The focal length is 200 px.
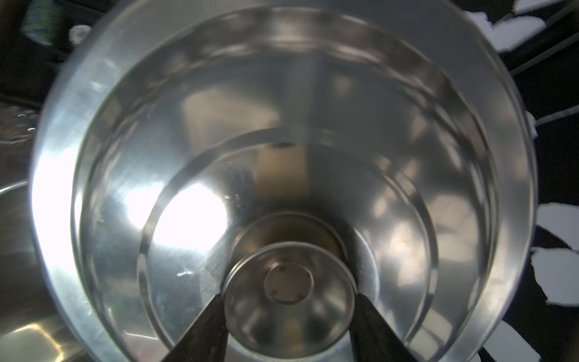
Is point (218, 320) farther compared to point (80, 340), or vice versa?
point (80, 340)

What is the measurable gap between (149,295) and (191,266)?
2.9 cm

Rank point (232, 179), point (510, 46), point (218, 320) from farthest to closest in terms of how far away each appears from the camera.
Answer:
point (510, 46)
point (232, 179)
point (218, 320)

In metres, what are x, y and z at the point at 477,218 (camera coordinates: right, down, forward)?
(0.102, 0.016, 0.108)

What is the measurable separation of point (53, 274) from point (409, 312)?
0.638 feet

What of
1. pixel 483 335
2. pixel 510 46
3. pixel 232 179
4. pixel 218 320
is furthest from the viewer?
pixel 510 46

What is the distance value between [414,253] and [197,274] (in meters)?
0.113

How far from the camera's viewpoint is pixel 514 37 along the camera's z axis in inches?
14.98

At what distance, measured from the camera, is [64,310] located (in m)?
0.112

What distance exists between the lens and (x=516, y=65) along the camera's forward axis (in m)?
0.409

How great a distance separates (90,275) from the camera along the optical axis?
0.363 ft

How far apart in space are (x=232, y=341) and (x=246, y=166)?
0.289ft

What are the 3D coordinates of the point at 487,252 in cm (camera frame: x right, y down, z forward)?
(11.2, 3.4, 11.2)

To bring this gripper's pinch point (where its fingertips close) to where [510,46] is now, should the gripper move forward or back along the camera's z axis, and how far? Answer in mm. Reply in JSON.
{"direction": "forward", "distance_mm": 301}

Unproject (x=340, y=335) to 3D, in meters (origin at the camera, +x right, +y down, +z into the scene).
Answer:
(0.024, 0.063, 0.091)

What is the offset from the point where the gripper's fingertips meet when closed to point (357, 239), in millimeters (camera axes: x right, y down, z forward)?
(36, -25, 8)

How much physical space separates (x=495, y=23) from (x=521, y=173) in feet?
1.492

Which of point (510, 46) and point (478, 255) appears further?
point (510, 46)

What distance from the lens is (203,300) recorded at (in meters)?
0.107

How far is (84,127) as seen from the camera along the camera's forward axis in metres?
0.086

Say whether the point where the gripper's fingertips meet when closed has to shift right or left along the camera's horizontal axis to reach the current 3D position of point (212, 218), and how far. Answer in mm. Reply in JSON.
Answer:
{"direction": "left", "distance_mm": 38}

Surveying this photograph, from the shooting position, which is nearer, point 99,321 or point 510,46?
point 99,321

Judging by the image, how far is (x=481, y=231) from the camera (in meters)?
0.110

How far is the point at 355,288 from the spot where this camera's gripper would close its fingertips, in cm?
3.2

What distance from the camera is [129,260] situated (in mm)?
108

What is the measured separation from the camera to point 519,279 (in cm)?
11.4

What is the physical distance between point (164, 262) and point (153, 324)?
0.035 metres
